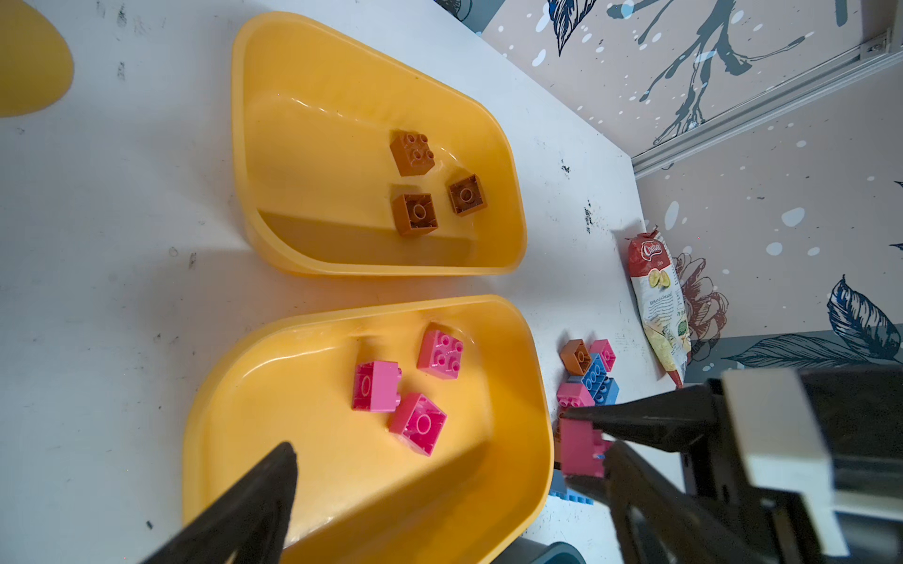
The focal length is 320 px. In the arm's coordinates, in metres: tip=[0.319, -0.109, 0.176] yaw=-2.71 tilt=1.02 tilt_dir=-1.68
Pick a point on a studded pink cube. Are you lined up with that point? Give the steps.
Studded pink cube: at (440, 349)
Where the gripper would land, going straight down: (296, 425)
Error right in the picture: about 0.102 m
Error up in the picture: about 0.052 m
Picture right, in the arm's axes = (cos(yaw), sin(yaw)) = (cos(-2.71), sin(-2.71)) = (-0.908, -0.418)
Picture up, in the arm's axes = (-sin(yaw), cos(yaw)) = (0.418, -0.908)
Move = error right * picture right + error up * picture up = 0.102 * (-0.908, -0.418) + 0.052 * (0.418, -0.908) = (-0.071, -0.090) m
Target = tip + move = (0.319, -0.109) + (-0.071, -0.090) = (0.248, -0.199) m
Distance to move = sqrt((-0.071)^2 + (-0.090)^2) = 0.115 m
Lined up (within 0.02 m)? 0.115 >= 0.02, so no
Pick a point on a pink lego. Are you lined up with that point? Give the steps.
Pink lego: at (377, 377)
Where the gripper would land, going straight down: (296, 425)
Error right in the picture: about 0.040 m
Error up in the picture: about 0.028 m
Picture right, in the arm's axes = (cos(yaw), sin(yaw)) = (cos(-2.71), sin(-2.71)) = (-0.908, -0.418)
Picture up, in the arm's axes = (-sin(yaw), cos(yaw)) = (0.418, -0.908)
Move = error right * picture right + error up * picture up = 0.040 * (-0.908, -0.418) + 0.028 * (0.418, -0.908) = (-0.025, -0.042) m
Target = tip + move = (0.319, -0.109) + (-0.025, -0.042) = (0.294, -0.151) m
Distance to move = sqrt((-0.025)^2 + (-0.042)^2) = 0.049 m
Lined up (within 0.02 m)? 0.049 >= 0.02, so no
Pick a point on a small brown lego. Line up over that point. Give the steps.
Small brown lego: at (412, 153)
Where the gripper would land, going straight down: (296, 425)
Error right in the picture: about 0.061 m
Error up in the picture: about 0.217 m
Picture right, in the arm's axes = (cos(yaw), sin(yaw)) = (cos(-2.71), sin(-2.71)) = (-0.908, -0.418)
Picture up, in the arm's axes = (-sin(yaw), cos(yaw)) = (0.418, -0.908)
Move = error right * picture right + error up * picture up = 0.061 * (-0.908, -0.418) + 0.217 * (0.418, -0.908) = (0.035, -0.223) m
Target = tip + move = (0.319, -0.109) + (0.035, -0.223) = (0.354, -0.332) m
Distance to move = sqrt(0.035^2 + (-0.223)^2) = 0.226 m
Lined up before moving (within 0.02 m)? 0.226 >= 0.02, so no
